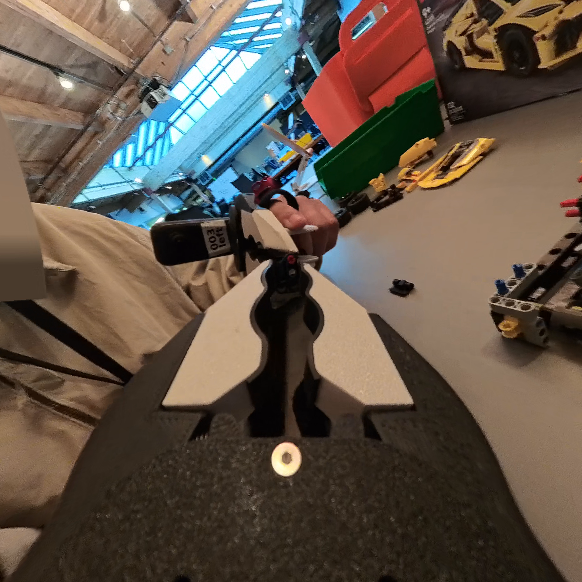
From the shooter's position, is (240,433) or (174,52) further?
(174,52)

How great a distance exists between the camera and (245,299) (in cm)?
10.3

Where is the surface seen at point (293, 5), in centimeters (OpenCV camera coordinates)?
(4.6, -580.6, 495.7)

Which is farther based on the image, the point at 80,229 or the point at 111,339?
the point at 80,229

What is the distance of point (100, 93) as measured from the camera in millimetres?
3886

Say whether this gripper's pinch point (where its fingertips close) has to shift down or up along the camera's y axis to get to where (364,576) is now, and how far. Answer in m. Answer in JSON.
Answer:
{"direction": "down", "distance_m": 0.058}

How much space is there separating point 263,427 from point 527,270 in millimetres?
235

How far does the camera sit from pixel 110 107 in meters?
3.975

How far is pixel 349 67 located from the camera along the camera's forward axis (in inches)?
25.00

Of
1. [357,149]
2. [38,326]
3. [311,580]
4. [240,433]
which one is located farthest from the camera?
[357,149]

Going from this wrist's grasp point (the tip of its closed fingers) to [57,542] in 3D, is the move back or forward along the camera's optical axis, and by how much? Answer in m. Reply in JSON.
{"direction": "back", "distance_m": 0.110}

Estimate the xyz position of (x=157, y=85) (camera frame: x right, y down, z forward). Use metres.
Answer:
(-2.087, -3.212, 3.808)

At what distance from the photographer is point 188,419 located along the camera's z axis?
0.060 m

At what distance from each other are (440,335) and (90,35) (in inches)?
196.89

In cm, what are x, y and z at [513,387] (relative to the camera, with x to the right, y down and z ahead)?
(13.2, 5.7, 14.5)

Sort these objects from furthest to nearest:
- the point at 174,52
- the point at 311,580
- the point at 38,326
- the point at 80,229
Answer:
the point at 174,52 > the point at 80,229 > the point at 38,326 > the point at 311,580

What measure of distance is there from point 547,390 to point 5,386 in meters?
0.418

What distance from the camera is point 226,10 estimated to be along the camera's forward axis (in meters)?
3.757

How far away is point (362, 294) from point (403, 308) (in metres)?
0.065

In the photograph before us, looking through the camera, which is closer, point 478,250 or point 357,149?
point 478,250

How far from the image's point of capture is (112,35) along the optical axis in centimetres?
329.9

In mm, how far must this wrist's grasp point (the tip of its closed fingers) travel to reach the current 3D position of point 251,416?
162

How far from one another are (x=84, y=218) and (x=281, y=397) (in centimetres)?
38.8

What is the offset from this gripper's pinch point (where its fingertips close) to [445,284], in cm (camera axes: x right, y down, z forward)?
(14.8, 0.9, 8.0)

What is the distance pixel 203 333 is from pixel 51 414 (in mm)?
273

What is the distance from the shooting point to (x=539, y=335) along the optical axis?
0.145m

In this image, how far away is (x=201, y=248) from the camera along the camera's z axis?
273 millimetres
